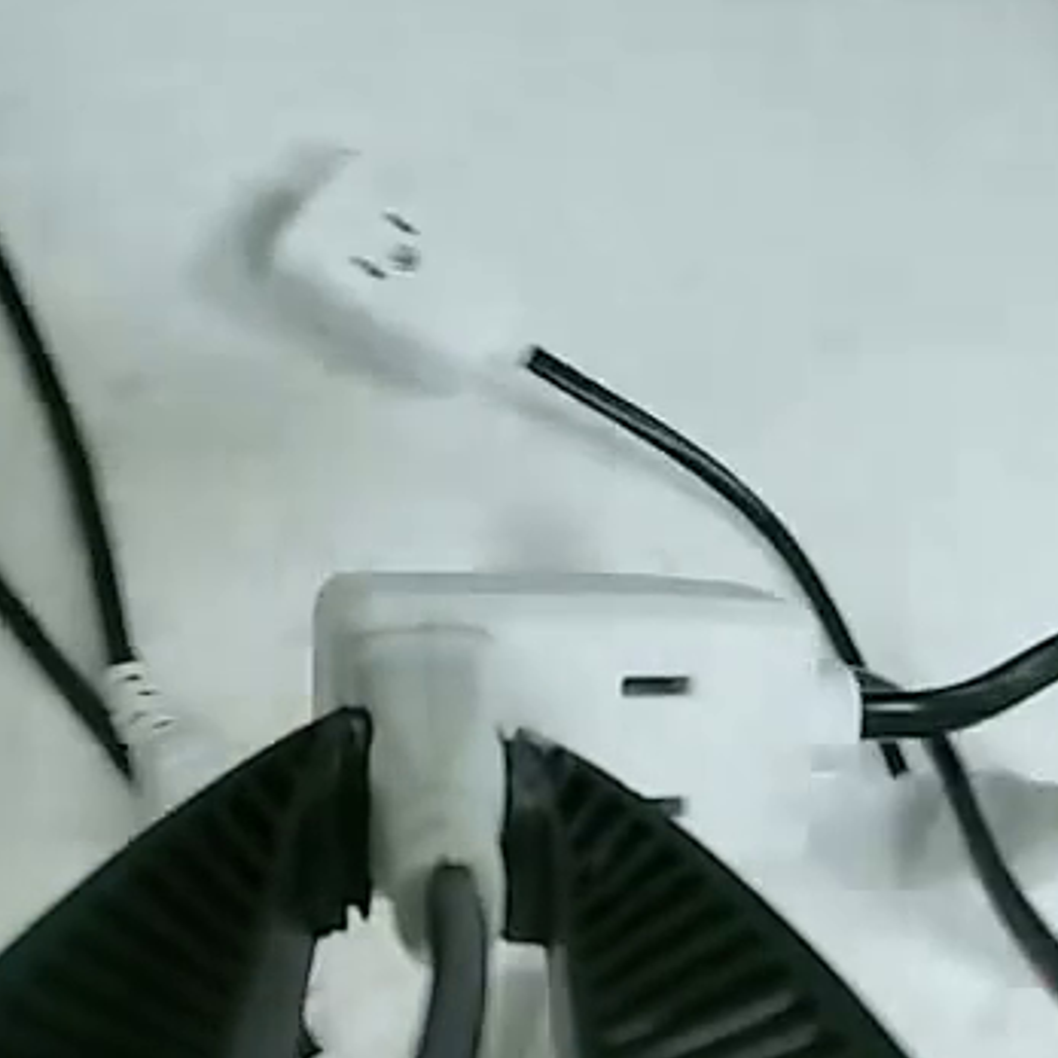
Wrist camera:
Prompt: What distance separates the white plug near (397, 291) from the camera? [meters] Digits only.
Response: 0.296

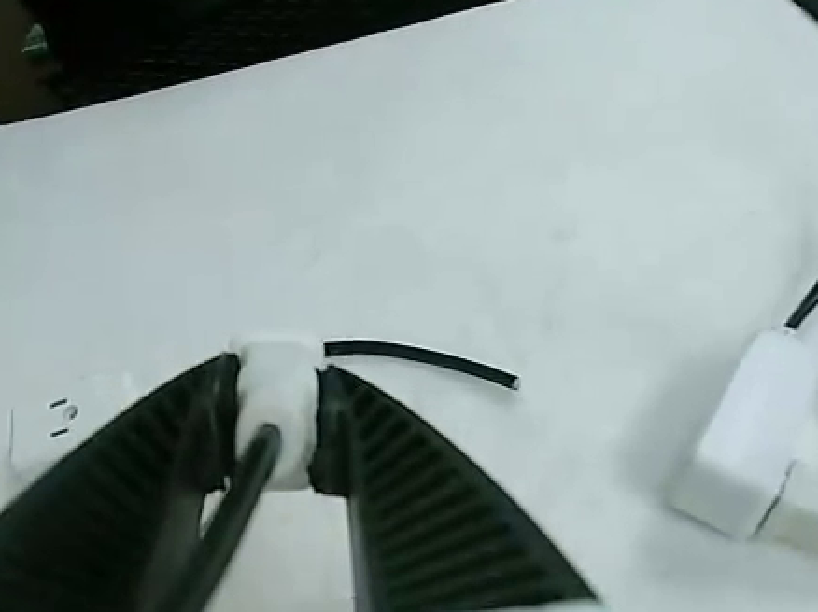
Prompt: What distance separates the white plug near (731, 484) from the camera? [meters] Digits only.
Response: 0.213

